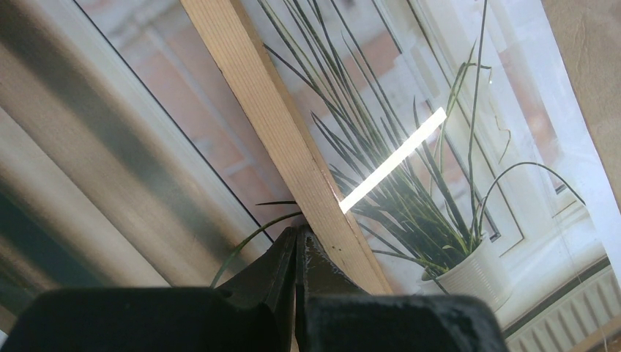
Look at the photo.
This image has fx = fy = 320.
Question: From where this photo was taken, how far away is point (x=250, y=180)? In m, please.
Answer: 0.144

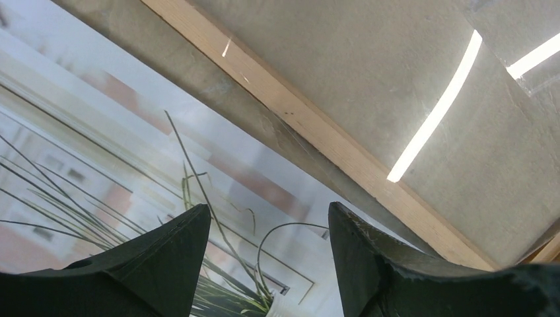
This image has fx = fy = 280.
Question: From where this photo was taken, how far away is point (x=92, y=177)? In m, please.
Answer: 0.171

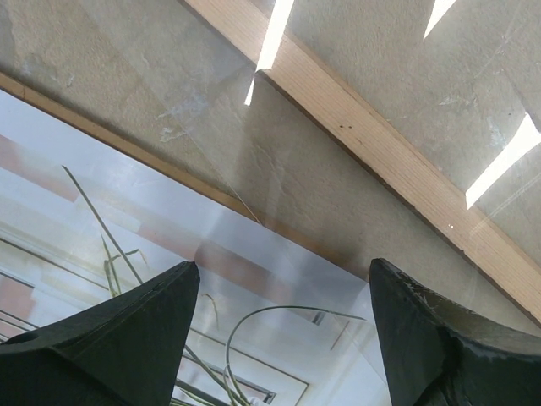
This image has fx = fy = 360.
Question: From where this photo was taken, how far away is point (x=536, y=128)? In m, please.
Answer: 0.147

